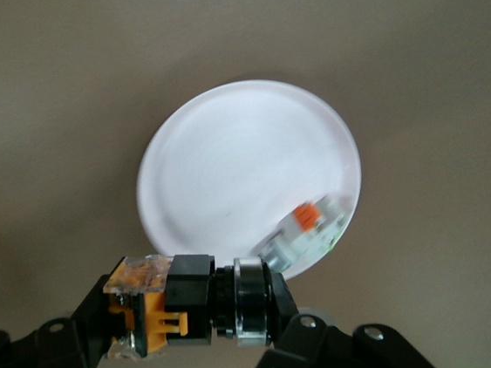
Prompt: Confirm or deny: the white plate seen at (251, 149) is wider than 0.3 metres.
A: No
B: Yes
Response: A: No

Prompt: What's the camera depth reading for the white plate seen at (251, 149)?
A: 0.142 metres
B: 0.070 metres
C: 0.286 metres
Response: C: 0.286 metres

